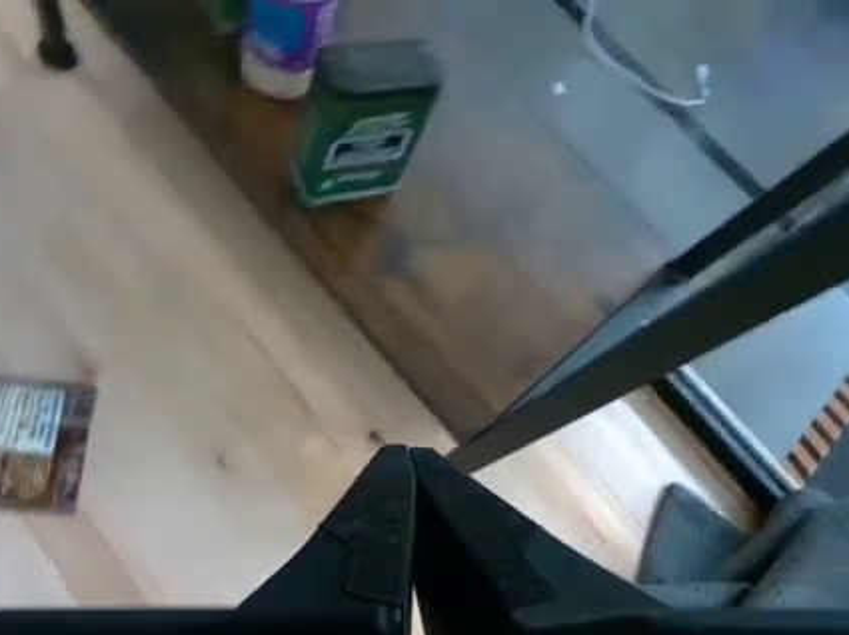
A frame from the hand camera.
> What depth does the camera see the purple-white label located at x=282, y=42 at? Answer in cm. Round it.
35
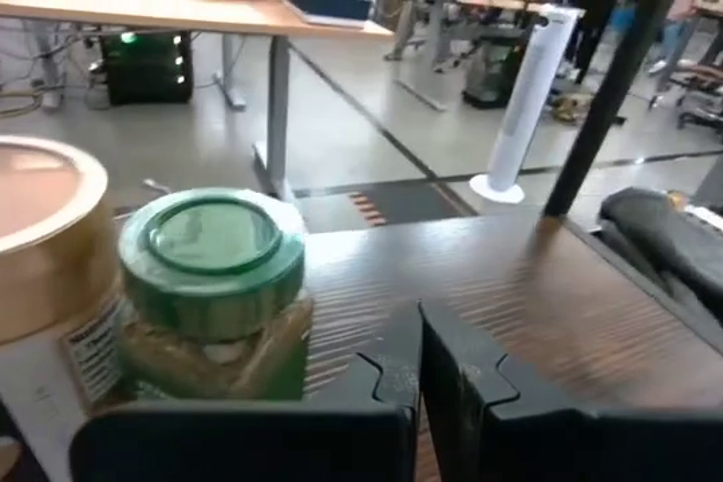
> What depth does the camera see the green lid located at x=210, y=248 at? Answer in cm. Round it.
10
